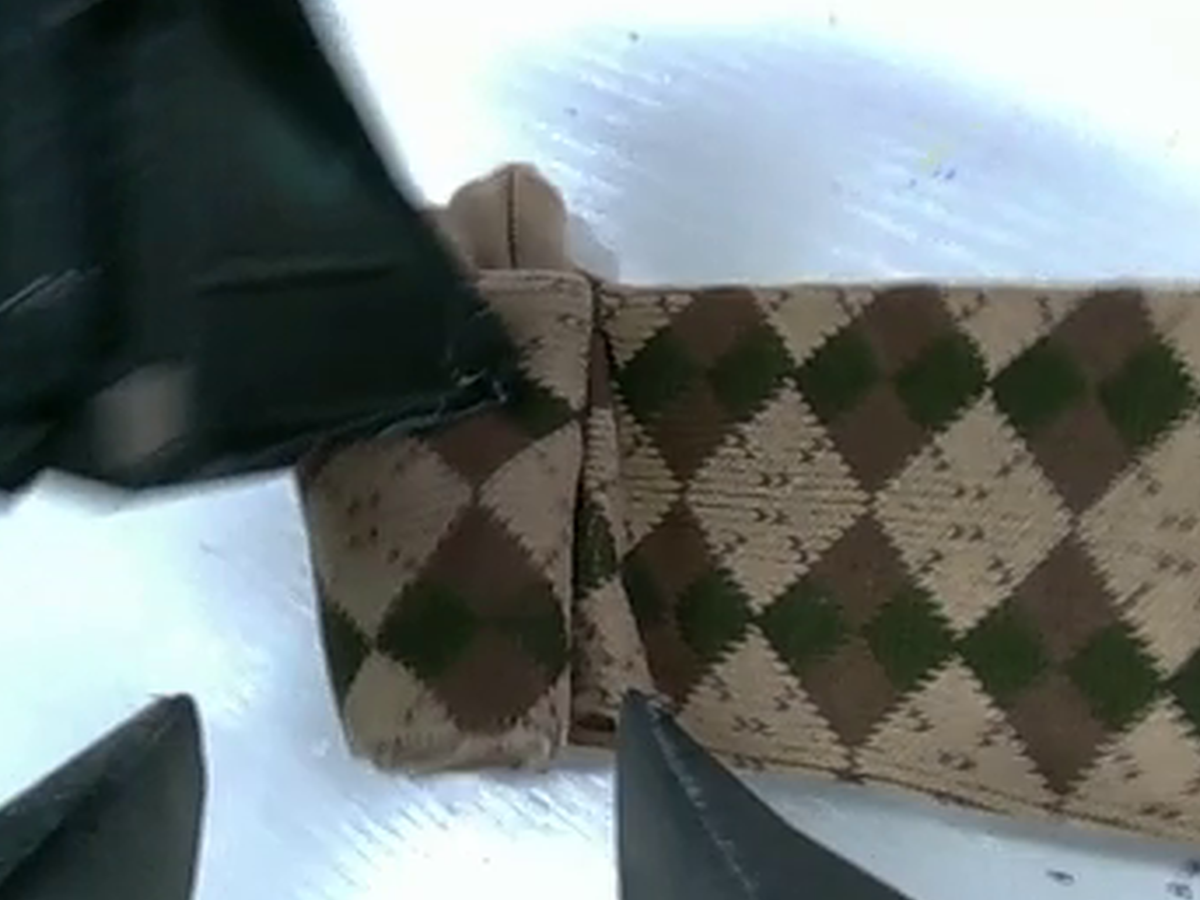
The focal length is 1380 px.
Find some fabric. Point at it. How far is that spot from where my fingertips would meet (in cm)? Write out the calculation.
Where the fingertips would meet: at (402, 742), depth ≈ 14.9 cm
Fabric: at (1128, 558), depth ≈ 19.0 cm
Forward = object depth - fingertip depth = 19.0 - 14.9 = 4.1 cm
Right of the fingertips ≈ 9.9 cm
Down from the fingertips ≈ -2.0 cm
Straight-line distance = √(forward² + right² + down²) = √(4.1² + 9.9² + (-2.0)²) = 10.9 cm
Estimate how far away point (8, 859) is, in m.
0.098
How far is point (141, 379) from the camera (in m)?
0.140
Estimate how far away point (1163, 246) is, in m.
0.204
